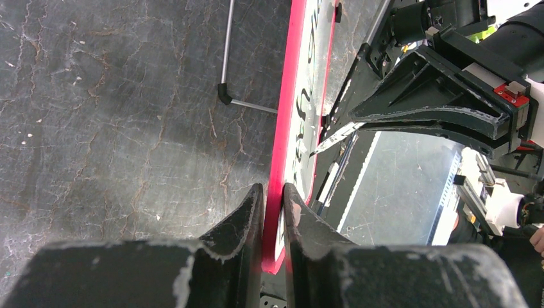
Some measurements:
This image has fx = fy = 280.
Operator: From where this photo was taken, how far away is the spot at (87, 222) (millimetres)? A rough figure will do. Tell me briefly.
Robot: Somewhere near 257 mm.
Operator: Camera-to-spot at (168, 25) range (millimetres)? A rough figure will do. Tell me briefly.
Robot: Close to 283 mm.
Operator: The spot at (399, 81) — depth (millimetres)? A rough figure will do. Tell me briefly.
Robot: 251 mm.
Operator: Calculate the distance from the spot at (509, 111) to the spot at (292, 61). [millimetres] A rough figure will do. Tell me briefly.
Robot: Approximately 159 mm.
